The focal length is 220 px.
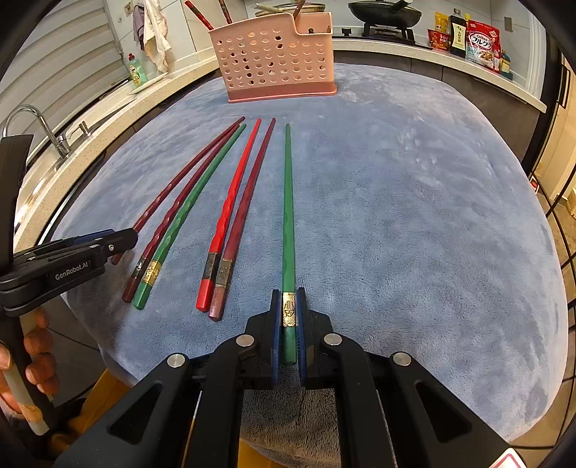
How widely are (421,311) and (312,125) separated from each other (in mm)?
217

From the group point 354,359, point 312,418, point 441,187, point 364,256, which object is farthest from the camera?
point 441,187

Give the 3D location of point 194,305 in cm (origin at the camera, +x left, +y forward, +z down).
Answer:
(6.1, 12.9, 4.0)

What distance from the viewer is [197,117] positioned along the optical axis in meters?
0.310

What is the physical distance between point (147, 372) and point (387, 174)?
0.773ft

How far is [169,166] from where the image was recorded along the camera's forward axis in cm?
23.0

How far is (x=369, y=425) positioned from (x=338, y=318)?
0.077 m

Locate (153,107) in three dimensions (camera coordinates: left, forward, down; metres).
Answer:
(0.357, 0.424, -0.352)

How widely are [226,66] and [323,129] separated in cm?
21.6

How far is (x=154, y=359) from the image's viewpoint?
4.34 inches

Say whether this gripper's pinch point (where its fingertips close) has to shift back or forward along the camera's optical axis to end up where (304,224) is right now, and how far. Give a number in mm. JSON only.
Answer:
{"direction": "forward", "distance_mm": 24}

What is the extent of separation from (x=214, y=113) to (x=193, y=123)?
0.120 ft

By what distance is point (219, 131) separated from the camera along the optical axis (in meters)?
0.257

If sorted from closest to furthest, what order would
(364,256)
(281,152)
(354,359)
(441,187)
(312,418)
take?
(354,359), (312,418), (364,256), (441,187), (281,152)

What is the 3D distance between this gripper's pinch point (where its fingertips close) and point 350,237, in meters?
0.056

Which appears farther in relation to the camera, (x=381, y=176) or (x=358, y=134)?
(x=358, y=134)

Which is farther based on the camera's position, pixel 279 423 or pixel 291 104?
pixel 291 104

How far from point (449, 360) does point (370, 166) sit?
160 mm

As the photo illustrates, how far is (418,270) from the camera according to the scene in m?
0.121

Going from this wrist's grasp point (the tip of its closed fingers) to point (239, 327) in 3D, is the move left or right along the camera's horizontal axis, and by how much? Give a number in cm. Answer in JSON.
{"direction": "left", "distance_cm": 2.9}

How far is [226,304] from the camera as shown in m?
0.128

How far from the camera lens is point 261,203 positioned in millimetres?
170

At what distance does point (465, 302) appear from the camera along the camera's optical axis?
0.103m

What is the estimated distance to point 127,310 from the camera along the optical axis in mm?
132

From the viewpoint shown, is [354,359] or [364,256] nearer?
[354,359]

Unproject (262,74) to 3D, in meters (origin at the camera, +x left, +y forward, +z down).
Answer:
(0.041, 0.272, -0.258)

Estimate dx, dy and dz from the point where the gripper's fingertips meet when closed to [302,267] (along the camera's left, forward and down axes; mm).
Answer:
(-7, 6, -21)
